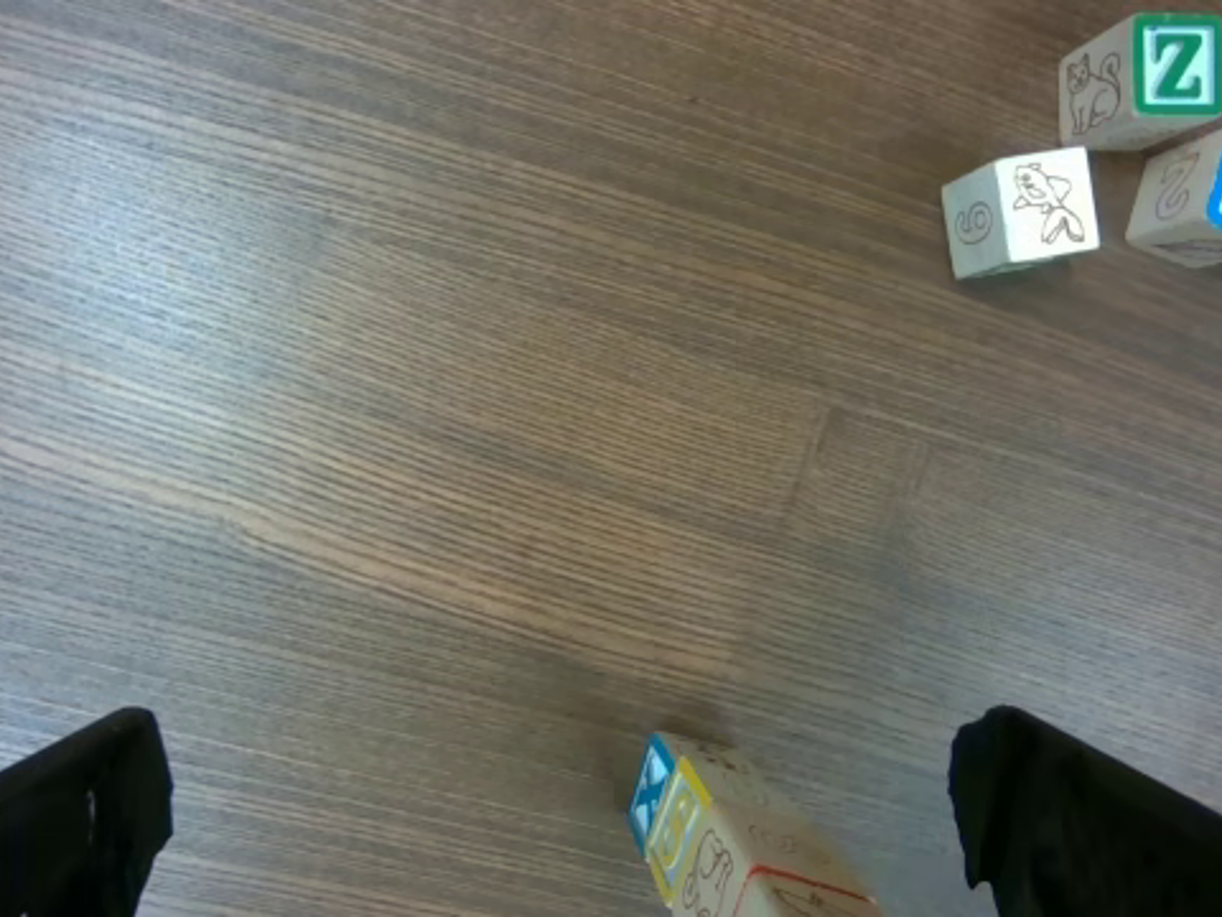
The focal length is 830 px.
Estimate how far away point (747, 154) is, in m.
0.259
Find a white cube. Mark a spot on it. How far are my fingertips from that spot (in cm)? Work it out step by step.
Where the fingertips would meet: at (566, 753), depth ≈ 9.5 cm
White cube: at (1017, 205), depth ≈ 23.8 cm
Ahead = object depth - fingertip depth = 23.8 - 9.5 = 14.3 cm
Right of the fingertips ≈ 12.9 cm
Down from the fingertips ≈ -10.8 cm
Distance = √(ahead² + right² + down²) = √(14.3² + 12.9² + (-10.8)²) = 22.1 cm
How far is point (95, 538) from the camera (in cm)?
23.8
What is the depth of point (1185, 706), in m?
0.281
